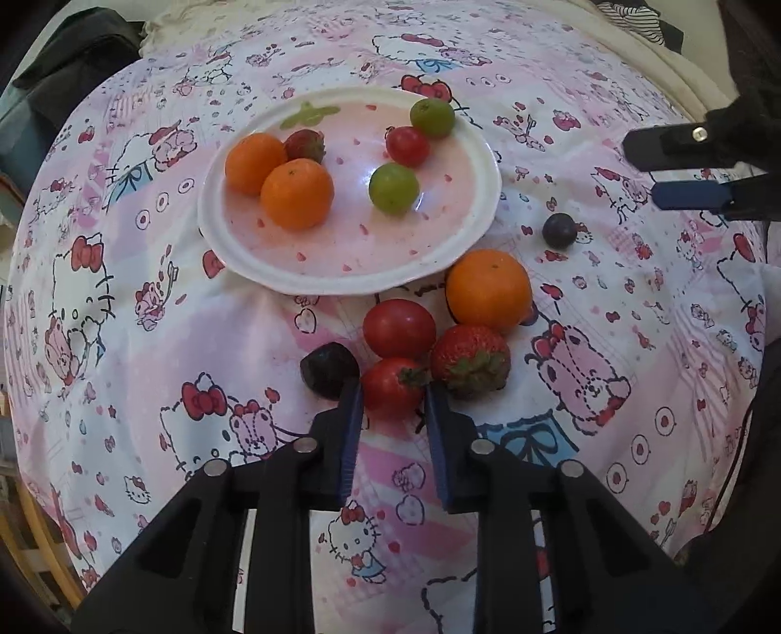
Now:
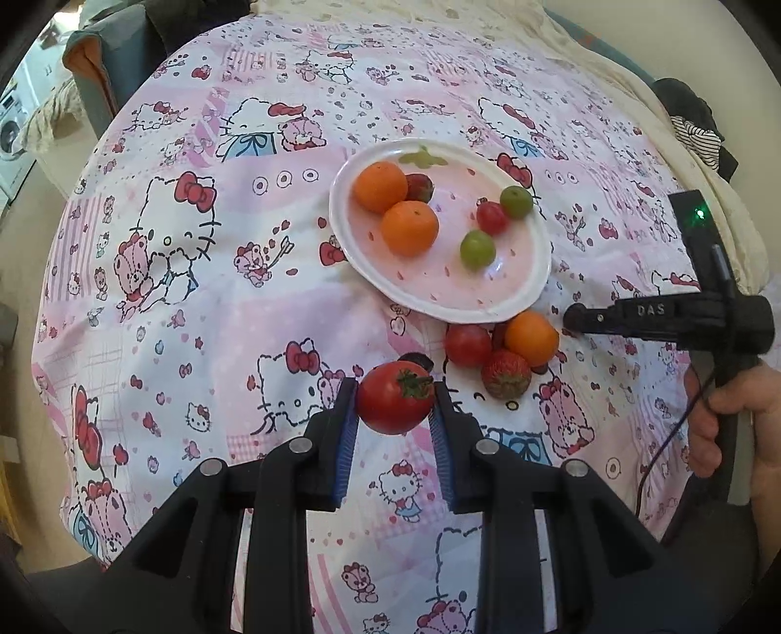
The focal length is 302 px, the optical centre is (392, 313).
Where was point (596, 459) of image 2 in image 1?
[640, 418]
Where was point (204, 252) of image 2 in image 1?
[109, 311]
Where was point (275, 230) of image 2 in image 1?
[161, 260]
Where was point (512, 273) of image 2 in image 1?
[453, 202]
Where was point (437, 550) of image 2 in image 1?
[427, 606]
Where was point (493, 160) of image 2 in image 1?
[397, 86]
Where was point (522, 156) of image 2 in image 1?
[432, 73]
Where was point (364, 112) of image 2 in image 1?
[242, 98]
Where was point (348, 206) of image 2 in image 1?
[223, 200]
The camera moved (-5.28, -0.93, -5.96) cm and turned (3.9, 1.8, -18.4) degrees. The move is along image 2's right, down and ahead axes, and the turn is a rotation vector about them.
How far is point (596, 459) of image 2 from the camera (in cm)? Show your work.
Match in image 1: (640, 418)
Lens distortion: too large to triangulate
Estimated depth ≈ 17.1 cm
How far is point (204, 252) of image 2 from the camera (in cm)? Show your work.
Match in image 1: (109, 311)
Lens distortion: too large to triangulate
Estimated depth ≈ 19.7 cm
